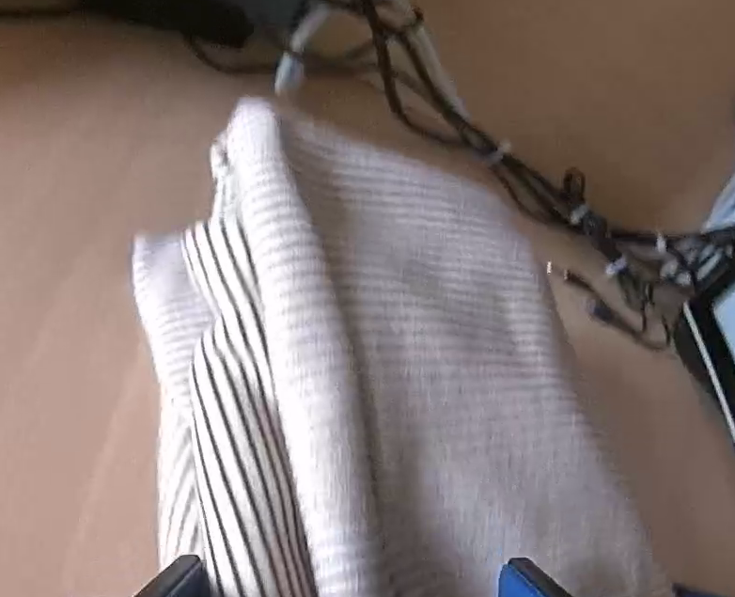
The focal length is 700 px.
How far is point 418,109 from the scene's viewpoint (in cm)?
46.7

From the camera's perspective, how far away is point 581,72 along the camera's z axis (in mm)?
467

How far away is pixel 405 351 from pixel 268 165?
58mm

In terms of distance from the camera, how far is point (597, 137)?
49.8 centimetres

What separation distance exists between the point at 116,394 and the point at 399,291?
0.330 ft

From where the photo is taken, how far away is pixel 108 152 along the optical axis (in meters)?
0.296

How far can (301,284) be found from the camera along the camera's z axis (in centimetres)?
16.3

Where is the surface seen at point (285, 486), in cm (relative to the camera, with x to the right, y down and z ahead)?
(-1.8, 4.1, 15.1)

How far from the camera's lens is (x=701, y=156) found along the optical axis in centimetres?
50.3

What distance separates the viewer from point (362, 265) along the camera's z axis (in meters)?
0.180

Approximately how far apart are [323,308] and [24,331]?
0.113 meters

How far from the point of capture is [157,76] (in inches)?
14.08

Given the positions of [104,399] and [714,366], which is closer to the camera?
[104,399]

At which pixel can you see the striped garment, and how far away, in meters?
[379, 383], 0.162 meters

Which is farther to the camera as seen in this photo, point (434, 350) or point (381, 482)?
point (434, 350)

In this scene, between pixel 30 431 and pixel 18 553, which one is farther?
pixel 30 431

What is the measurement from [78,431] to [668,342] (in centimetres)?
40.8

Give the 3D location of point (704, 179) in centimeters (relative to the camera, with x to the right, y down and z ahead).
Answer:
(26.7, -10.2, 51.5)
